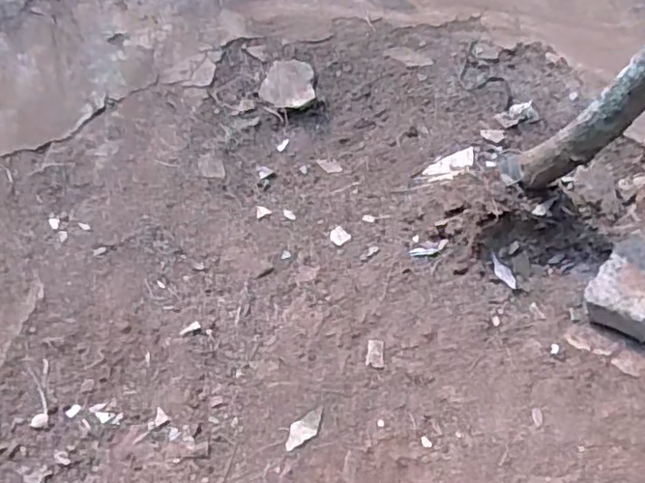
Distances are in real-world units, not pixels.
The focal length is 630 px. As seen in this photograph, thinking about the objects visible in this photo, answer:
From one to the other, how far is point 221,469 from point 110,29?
3.618ft

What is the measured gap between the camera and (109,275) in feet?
3.890

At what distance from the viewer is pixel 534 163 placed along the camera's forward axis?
1.170m

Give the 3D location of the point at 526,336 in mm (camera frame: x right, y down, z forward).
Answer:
(363, 169, 1112)

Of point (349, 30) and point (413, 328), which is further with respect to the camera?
point (349, 30)

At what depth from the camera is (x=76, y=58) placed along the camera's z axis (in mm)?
1484

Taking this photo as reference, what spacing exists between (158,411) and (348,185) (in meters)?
0.624

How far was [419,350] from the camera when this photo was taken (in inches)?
43.94

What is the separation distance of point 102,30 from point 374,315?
0.993 metres

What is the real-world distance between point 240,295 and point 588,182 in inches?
29.76

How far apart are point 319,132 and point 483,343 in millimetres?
659

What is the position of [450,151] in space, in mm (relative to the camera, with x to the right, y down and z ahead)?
(286, -203, 1403)

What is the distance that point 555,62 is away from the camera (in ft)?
5.239

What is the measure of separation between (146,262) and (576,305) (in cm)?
81.3

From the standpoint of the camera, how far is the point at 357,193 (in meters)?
1.364

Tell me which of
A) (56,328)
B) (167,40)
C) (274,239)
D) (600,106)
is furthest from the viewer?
(167,40)

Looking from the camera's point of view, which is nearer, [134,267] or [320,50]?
[134,267]

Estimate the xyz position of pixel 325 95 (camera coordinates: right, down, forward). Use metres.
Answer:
(0.007, -0.359, 1.535)

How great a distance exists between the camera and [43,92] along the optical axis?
142.2 cm

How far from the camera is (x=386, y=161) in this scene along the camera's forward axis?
1.435 meters

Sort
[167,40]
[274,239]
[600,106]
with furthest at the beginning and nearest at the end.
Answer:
[167,40], [274,239], [600,106]

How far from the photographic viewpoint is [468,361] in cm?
109.9
